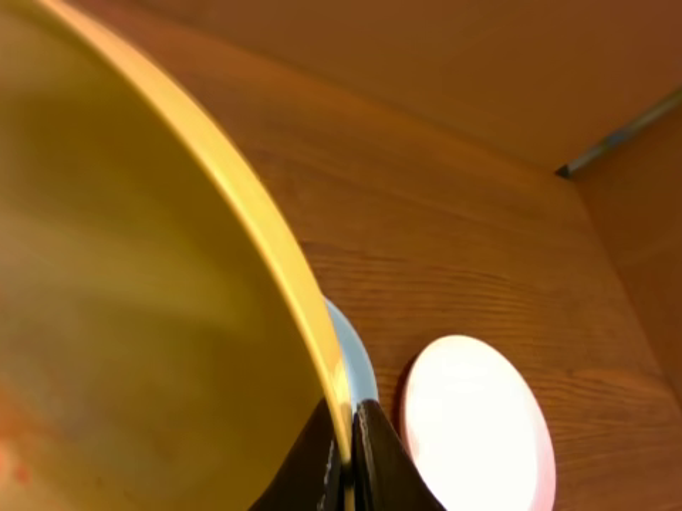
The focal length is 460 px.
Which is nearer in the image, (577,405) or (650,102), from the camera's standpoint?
(577,405)

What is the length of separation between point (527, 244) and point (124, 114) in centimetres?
66.2

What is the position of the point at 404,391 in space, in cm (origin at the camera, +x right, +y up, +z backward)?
(5.6, -11.9, -40.3)

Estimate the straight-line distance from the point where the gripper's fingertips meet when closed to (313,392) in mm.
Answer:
11

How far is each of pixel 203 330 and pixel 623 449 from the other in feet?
2.029

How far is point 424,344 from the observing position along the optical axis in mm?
459

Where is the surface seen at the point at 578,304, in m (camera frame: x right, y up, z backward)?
(0.349, -0.072, -0.667)

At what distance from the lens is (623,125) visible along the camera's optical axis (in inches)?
30.29

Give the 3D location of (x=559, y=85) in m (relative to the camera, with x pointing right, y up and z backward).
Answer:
(0.322, 0.250, -0.671)

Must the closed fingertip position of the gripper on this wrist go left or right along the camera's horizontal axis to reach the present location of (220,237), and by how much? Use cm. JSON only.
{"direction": "left", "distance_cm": 2.6}

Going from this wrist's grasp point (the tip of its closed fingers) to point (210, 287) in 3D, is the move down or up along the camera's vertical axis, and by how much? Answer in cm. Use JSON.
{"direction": "up", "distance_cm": 2.7}

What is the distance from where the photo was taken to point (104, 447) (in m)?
0.133

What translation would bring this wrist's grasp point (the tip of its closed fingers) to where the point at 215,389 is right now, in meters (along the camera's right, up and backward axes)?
(-0.032, 0.001, -0.021)

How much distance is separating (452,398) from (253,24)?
1.487 ft

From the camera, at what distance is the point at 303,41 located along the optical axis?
549mm

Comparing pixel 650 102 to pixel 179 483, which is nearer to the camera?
pixel 179 483

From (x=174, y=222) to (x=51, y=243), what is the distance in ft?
0.128

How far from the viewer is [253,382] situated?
11.0 centimetres

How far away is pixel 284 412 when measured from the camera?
108mm

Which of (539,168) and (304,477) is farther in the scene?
(539,168)

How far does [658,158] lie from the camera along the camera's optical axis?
751mm

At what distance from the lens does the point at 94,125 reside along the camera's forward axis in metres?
0.095

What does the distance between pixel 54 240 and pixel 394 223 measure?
43.6cm

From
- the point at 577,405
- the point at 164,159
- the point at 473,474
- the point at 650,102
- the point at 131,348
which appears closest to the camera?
the point at 164,159

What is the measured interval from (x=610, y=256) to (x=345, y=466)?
0.863 meters

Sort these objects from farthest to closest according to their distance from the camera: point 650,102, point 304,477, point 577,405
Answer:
point 650,102 → point 577,405 → point 304,477

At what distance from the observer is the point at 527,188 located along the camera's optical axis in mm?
765
